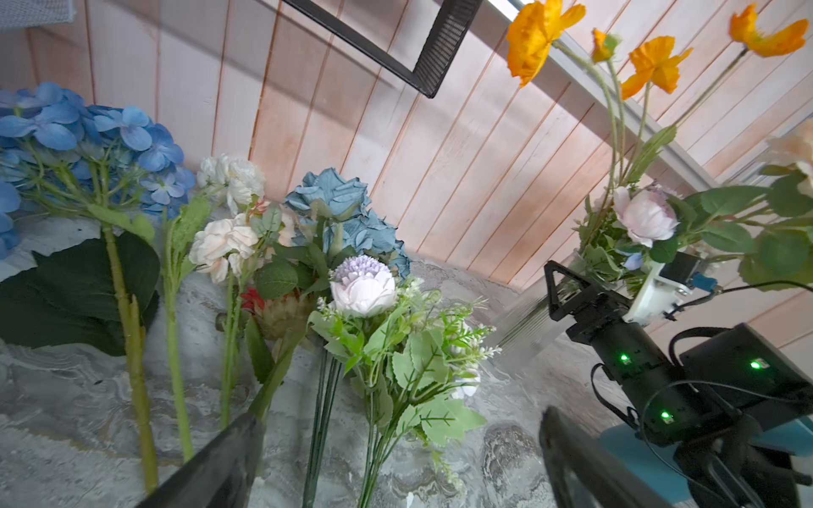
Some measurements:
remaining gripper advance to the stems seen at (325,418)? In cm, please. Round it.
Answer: around 11 cm
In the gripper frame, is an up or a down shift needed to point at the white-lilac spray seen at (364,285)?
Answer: down
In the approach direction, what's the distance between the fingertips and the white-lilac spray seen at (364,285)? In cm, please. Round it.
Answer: around 14 cm
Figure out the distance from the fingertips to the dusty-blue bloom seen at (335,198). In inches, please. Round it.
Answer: around 10 in
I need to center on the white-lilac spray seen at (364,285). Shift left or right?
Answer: left
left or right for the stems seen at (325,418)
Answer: left
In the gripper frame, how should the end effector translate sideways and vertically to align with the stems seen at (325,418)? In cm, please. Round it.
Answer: left: 6 cm / down: 14 cm
